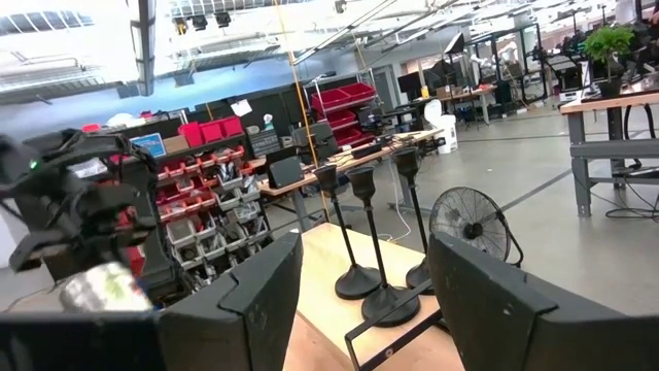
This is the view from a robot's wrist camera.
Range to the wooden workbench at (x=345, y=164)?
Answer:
approx. 106.5in
